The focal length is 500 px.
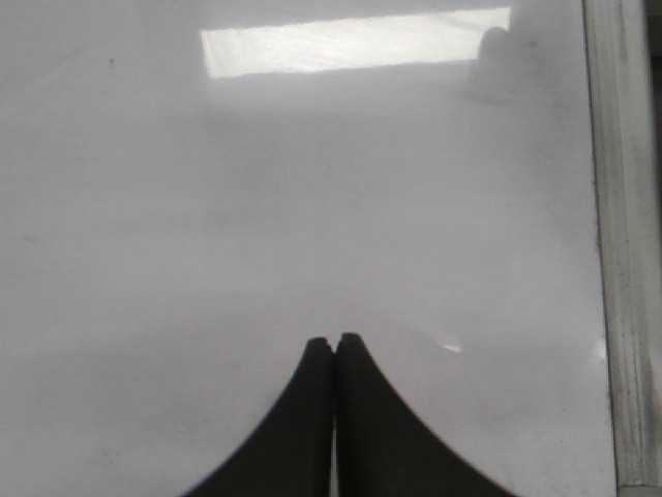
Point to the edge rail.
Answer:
(626,238)

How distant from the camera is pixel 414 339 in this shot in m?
0.171

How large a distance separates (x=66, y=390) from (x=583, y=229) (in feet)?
0.601

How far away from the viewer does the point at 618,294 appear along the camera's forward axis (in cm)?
16.9

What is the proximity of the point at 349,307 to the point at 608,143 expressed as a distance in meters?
0.104

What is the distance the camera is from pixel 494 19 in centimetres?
17.9

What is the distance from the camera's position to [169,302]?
17.4 centimetres

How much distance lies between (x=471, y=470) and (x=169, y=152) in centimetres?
14.7

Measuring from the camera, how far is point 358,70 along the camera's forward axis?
0.587ft

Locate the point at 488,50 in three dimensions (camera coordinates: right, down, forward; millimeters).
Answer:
(54, -65, 178)

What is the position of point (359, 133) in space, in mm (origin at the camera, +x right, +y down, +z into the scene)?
(9, -37, 177)

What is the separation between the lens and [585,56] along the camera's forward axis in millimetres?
177

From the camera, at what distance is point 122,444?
6.75 inches

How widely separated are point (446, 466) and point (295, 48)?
0.152 meters

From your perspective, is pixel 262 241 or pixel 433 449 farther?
pixel 262 241

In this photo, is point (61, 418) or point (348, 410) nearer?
point (348, 410)

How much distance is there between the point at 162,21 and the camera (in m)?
0.181
